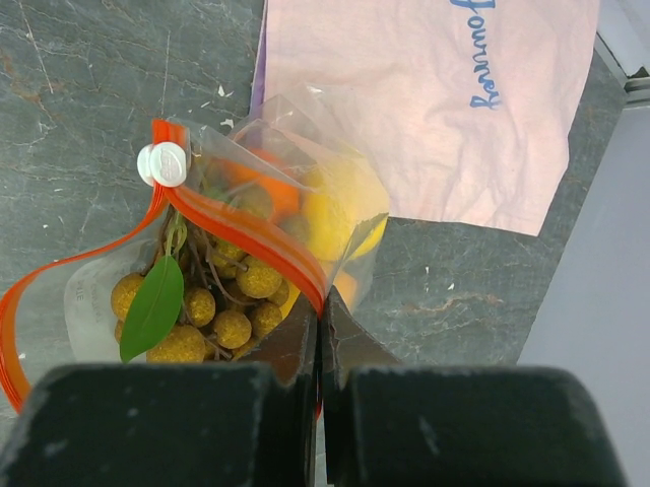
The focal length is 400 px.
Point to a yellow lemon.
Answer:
(341,218)

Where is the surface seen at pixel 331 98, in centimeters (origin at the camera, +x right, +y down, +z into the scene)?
(0.6, -13.0, 35.3)

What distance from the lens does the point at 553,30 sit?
0.446 metres

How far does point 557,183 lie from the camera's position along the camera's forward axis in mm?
506

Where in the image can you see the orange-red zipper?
(240,230)

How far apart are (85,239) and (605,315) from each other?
606mm

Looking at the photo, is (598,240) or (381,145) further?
(598,240)

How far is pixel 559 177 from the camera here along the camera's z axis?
504 millimetres

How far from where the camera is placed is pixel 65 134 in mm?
275

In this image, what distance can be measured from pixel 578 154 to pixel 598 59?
0.132 m

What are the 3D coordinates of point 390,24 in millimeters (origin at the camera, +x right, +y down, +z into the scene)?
(59, -197, 352)

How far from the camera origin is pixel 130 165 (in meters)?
0.297

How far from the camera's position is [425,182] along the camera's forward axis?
16.38 inches

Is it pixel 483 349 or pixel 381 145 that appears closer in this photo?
pixel 381 145

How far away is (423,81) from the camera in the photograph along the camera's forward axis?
1.247 feet

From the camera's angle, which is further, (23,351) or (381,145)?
(381,145)

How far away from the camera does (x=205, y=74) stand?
1.021 feet

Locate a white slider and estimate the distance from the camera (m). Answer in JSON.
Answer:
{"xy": [163, 164], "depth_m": 0.136}

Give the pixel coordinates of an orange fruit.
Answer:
(268, 183)

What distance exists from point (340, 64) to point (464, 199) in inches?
8.12

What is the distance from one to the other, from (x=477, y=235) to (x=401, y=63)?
228mm
